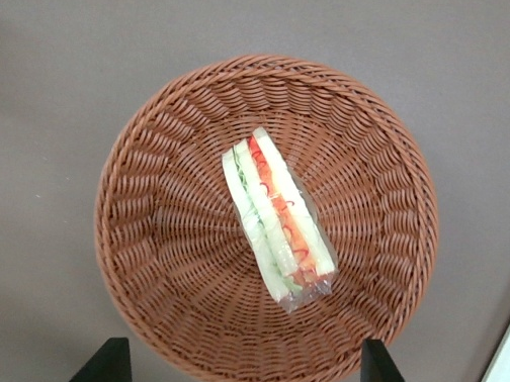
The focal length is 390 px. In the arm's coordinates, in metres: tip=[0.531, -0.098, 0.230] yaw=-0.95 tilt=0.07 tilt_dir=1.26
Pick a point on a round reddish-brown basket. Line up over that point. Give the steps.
Round reddish-brown basket: pixel (175, 255)
Going straight down, the gripper lands at: (265, 277)
Offset right in the image ~ -0.095 m
Offset up in the image ~ -0.006 m (as if seen from straight overhead; perspective puts the point's pixel above the landing spot)
Image right, in the arm's axes = (cos(yaw), sin(yaw)) = (cos(-0.95), sin(-0.95)) = (0.582, -0.813)
Image up, in the arm's axes = (-sin(yaw), cos(yaw)) = (0.813, 0.582)
Move = offset right * image right + offset up * image up = -0.095 * (0.582, -0.813) + (-0.006) * (0.813, 0.582) = (-0.060, 0.074) m
Target = tip + move = (0.531, -0.098) + (-0.060, 0.074) = (0.471, -0.024) m
Length of the move = sqrt((-0.060)**2 + 0.074**2) = 0.095 m
Lined up to begin with (within 0.02 m)? 0.095 >= 0.02, so no
